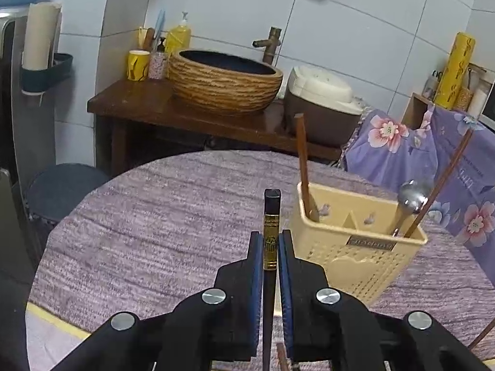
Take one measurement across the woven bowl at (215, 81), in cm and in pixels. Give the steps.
Actual size ≈ 34.4 cm
Edges: (167, 71), (276, 94)
Size in pixels = √((276 - 167)² + (94 - 71)²) = 111 px
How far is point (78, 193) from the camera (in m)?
0.740
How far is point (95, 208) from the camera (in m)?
0.382
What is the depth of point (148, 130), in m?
1.050
